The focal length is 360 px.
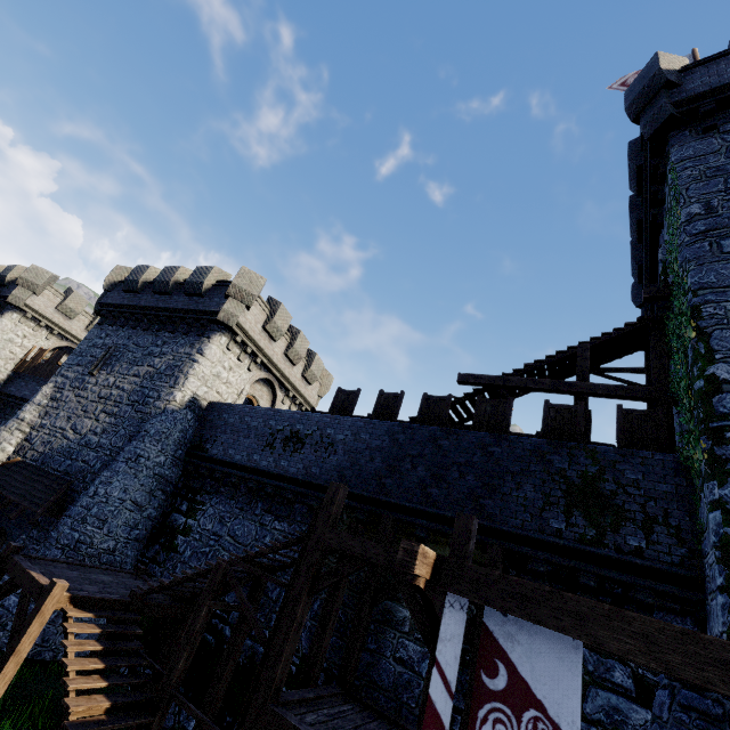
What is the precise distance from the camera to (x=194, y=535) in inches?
558

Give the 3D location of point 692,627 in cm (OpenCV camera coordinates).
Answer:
(650, 521, 723)

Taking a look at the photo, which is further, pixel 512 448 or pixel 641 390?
pixel 641 390

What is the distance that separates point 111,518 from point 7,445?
9.01 m

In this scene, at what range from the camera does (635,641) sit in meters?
3.65

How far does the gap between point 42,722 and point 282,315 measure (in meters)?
16.8

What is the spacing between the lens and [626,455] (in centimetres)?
890

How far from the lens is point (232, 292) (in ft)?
59.6

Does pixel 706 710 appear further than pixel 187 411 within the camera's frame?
No

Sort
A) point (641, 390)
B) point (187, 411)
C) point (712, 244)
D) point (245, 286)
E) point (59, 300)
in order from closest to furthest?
point (712, 244), point (641, 390), point (187, 411), point (245, 286), point (59, 300)

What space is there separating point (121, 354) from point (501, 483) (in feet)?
63.7

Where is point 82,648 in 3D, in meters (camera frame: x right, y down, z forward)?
(-5.85, 5.88, 7.57)

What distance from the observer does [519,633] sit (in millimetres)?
4461

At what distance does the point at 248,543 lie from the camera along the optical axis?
1290 centimetres

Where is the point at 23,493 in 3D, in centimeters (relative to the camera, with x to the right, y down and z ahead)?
(-1381, 519, 1476)

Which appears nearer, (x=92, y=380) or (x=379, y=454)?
(x=379, y=454)

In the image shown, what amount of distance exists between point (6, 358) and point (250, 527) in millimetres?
25813

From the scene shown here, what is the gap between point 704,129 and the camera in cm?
1051

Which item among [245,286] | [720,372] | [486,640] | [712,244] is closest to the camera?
[486,640]

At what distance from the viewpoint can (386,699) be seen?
8.74 meters

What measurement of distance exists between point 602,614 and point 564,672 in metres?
0.90

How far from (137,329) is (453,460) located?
18.5 m

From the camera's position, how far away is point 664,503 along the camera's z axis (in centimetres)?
809
